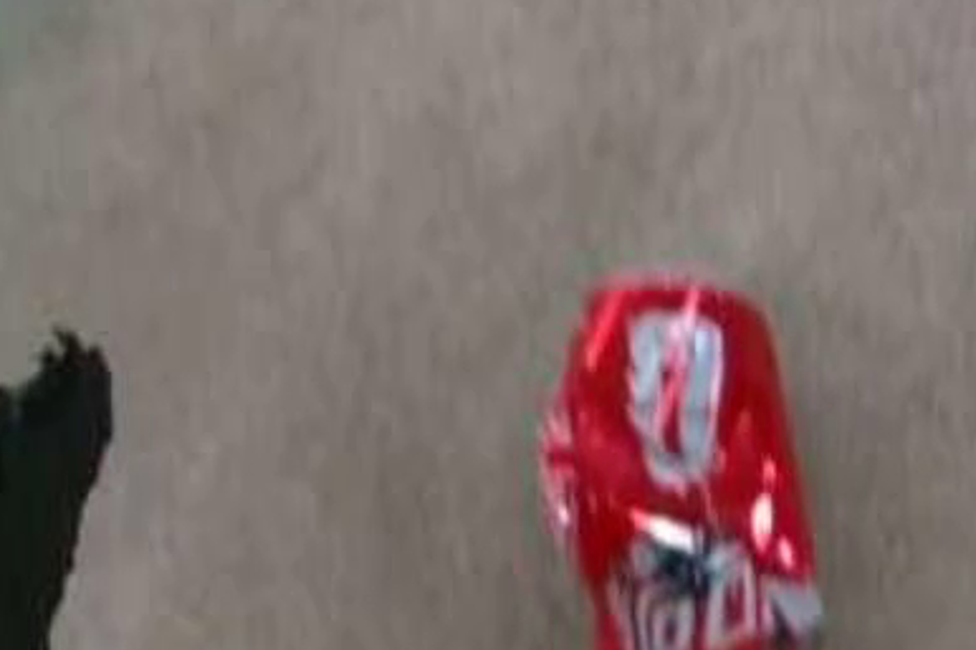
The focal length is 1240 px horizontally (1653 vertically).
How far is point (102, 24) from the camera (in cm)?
50.8
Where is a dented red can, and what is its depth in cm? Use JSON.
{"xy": [676, 608], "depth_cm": 31.4}
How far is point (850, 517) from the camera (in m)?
0.37
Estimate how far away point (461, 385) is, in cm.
40.2
